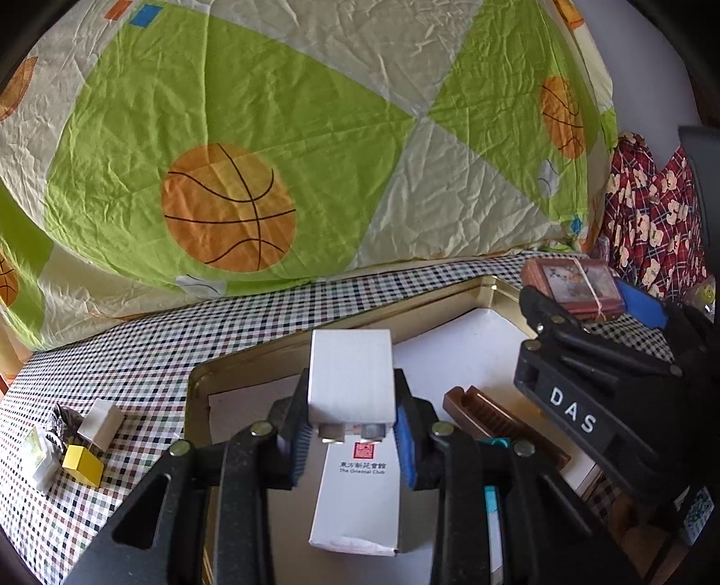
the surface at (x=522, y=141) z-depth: 12.0 inches
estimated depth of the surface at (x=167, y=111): 7.6 inches
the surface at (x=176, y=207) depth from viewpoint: 9.9 inches
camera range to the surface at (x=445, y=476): 2.3 inches
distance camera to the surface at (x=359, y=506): 4.2 inches
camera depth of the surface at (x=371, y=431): 3.6 inches
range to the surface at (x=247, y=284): 13.6 inches
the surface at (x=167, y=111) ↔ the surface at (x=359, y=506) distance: 15.1 inches
